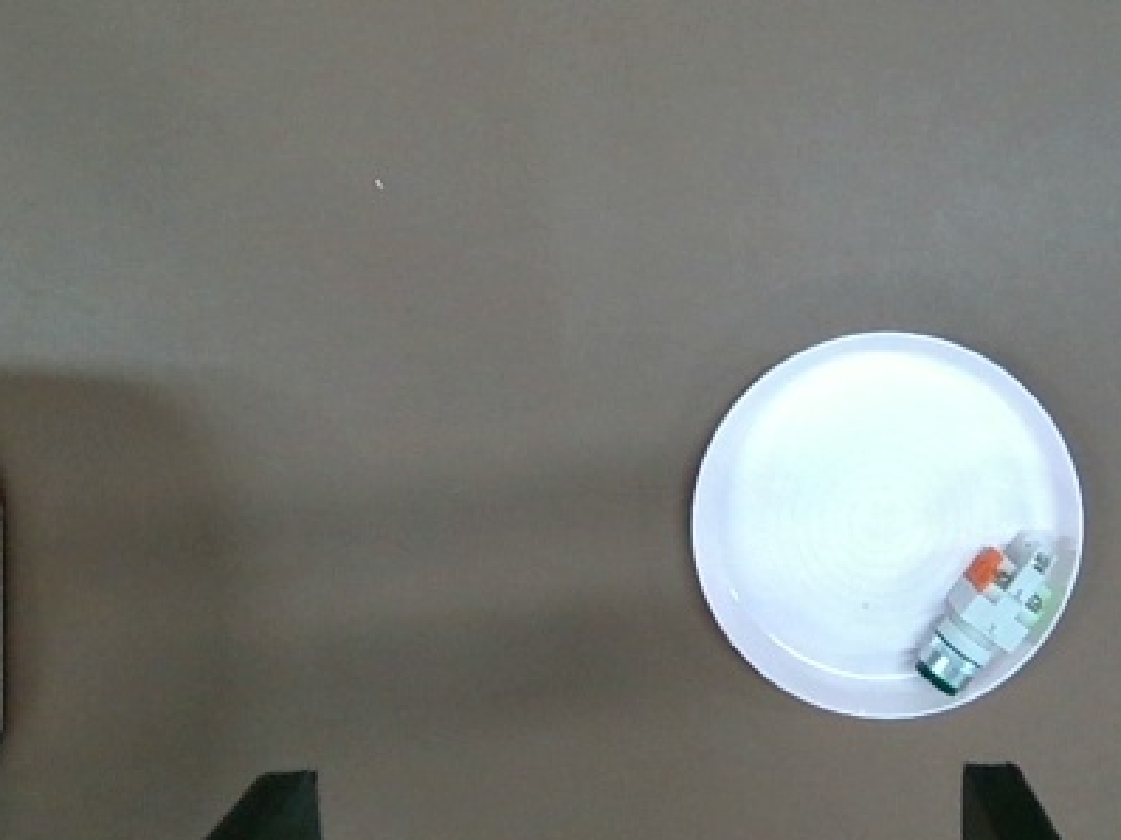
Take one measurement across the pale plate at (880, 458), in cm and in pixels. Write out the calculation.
True span ~ 18.4 cm
Edges: (694, 525), (1082, 525)
Apparent span = 1082 - 694 = 388 px
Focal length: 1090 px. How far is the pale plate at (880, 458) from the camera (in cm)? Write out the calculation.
Distance = focal length * true span / apparent span = 1090 * 18.4 / 388 = 51.7 cm
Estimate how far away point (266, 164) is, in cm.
54.0
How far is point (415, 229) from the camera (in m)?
0.54
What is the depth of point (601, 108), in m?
0.53
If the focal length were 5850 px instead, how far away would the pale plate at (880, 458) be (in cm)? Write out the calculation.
Distance = focal length * true span / apparent span = 5850 * 18.4 / 388 = 277.4 cm
